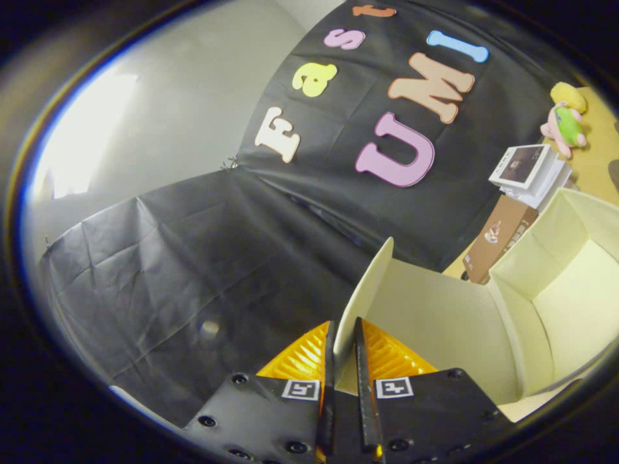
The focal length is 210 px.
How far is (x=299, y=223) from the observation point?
0.97 m

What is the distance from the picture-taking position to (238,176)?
114.1cm

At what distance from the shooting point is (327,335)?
0.12 metres

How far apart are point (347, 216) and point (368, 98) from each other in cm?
66.2

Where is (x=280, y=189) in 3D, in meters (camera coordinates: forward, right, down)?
(1.128, -0.165, -0.262)

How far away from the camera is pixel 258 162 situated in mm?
1181

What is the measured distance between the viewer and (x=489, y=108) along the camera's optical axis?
0.47m

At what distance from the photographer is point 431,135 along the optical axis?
0.67 m

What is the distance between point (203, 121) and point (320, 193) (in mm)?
887

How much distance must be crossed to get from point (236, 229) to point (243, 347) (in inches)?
20.58

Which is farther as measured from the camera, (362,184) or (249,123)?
(249,123)

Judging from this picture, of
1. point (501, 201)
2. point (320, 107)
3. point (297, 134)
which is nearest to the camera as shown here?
point (501, 201)

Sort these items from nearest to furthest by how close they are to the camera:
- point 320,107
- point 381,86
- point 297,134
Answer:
point 381,86 → point 320,107 → point 297,134

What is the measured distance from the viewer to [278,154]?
3.578ft

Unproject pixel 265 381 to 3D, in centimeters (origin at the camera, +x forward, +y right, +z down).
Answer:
(6.4, -2.2, 6.9)

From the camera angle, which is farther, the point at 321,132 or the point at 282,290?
the point at 321,132

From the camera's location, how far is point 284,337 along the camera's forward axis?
21.53 inches

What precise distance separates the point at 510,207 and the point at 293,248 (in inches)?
30.71

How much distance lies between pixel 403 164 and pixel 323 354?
89.9cm

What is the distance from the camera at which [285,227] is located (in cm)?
92.7

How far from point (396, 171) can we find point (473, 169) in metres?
0.34

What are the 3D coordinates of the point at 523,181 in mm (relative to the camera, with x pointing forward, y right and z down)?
(309, 524, -161)
